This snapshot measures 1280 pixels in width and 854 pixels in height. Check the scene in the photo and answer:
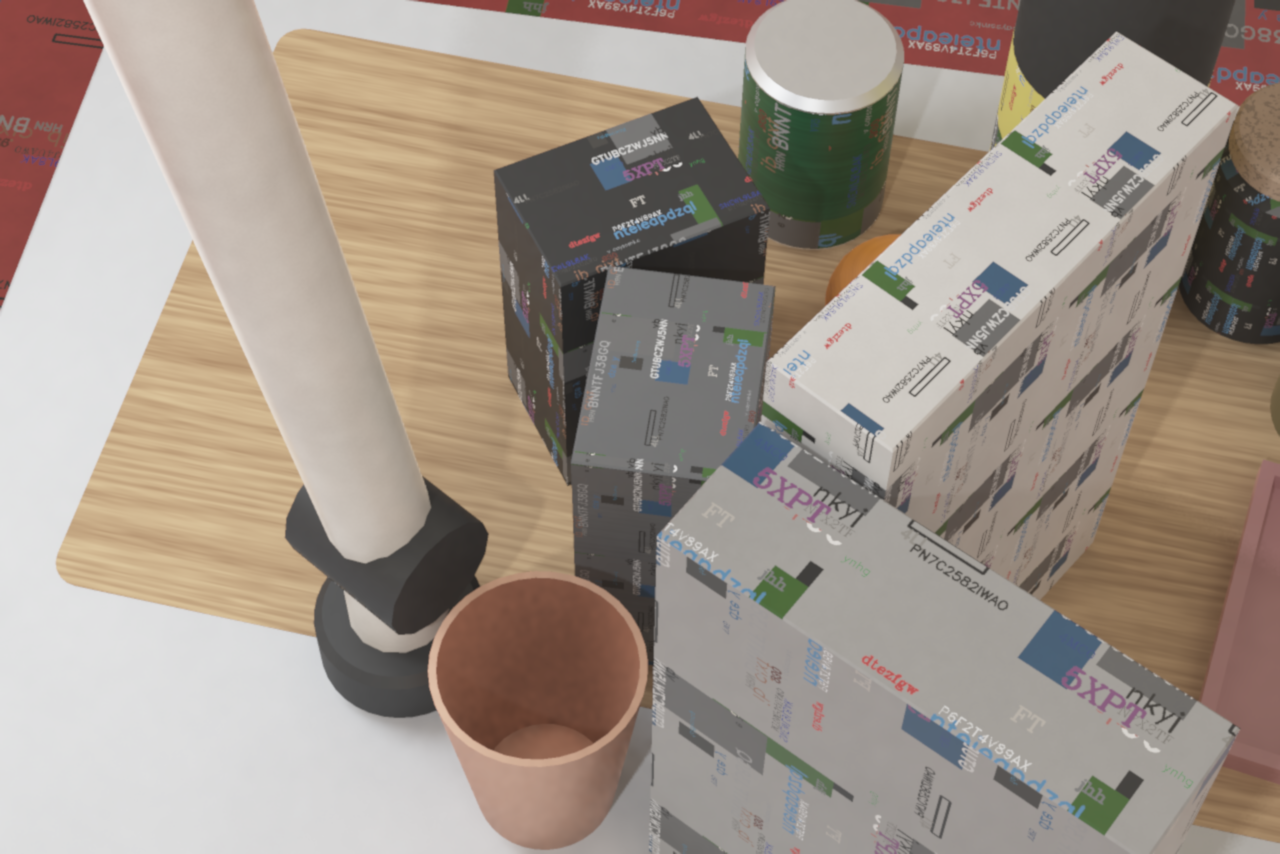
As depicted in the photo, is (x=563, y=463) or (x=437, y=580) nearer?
(x=437, y=580)

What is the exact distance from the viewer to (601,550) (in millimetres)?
947

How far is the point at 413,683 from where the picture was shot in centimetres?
98.3

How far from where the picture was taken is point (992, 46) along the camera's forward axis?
215.0cm

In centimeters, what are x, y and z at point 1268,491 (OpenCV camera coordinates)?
(28.7, 2.9, 106.2)

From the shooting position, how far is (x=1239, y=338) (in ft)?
3.656

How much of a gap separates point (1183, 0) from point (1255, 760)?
1.051 ft

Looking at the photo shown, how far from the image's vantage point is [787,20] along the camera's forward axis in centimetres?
108.8

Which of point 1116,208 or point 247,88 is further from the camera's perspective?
point 1116,208

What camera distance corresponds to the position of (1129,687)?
2.335 feet

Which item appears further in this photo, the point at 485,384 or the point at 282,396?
the point at 485,384

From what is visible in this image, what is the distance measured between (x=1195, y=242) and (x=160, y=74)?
60.9 centimetres

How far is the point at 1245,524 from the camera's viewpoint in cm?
105.8

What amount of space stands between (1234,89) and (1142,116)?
1.382 metres

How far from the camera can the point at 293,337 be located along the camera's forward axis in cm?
76.5

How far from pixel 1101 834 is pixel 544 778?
26.9 centimetres

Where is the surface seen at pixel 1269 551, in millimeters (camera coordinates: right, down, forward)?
(286, 56, 1056)

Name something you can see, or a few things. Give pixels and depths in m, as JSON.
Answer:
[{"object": "can", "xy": [820, 118], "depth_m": 1.066}]
